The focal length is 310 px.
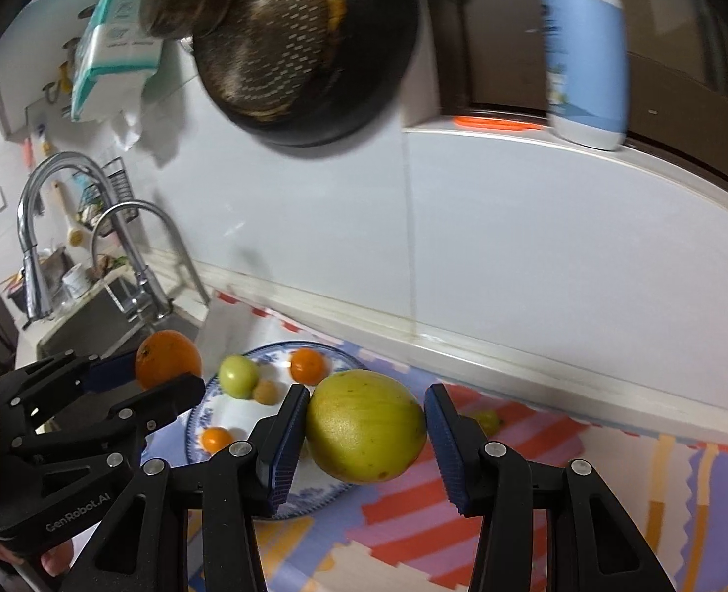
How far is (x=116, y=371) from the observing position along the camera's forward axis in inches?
5.21

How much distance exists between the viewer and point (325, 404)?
0.106 m

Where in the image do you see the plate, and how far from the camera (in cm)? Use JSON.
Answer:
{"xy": [197, 421], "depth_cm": 28.9}

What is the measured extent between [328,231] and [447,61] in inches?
8.00

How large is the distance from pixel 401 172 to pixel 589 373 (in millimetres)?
249

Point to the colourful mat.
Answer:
(619,480)

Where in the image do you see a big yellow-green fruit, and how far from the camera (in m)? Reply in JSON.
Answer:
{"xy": [365, 426], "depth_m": 0.099}

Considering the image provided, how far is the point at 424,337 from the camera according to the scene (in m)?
0.313

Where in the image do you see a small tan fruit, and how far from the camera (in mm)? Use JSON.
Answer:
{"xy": [265, 393], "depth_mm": 304}

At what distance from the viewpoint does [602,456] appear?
7.82 inches

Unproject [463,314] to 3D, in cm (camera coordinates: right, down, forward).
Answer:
(9.2, 1.6, 27.2)

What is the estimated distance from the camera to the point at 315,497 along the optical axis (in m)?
0.219

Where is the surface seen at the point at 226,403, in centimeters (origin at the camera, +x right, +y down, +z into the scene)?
(-16.3, 12.5, 31.7)

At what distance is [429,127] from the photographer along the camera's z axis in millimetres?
194

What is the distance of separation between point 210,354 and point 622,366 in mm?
452

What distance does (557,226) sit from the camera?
0.180m

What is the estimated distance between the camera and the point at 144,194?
0.500 m

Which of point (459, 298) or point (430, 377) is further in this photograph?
point (430, 377)

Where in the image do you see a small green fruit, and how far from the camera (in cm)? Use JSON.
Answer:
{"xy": [489, 419], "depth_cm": 24.6}

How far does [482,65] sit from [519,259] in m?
0.170

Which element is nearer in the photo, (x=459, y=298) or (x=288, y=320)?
(x=459, y=298)

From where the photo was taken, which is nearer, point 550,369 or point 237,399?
point 550,369
